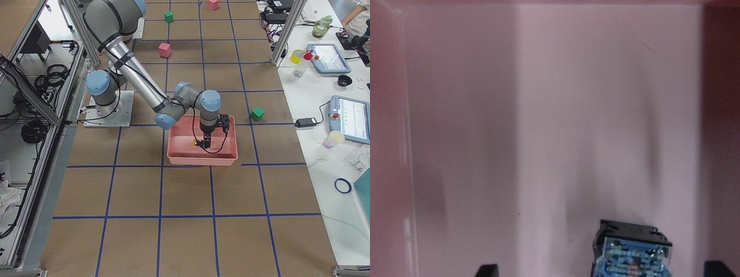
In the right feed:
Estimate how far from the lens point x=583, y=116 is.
18.0 centimetres
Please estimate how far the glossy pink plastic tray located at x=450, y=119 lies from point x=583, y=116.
7.0 centimetres
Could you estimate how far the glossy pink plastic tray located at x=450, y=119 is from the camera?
18.3 centimetres
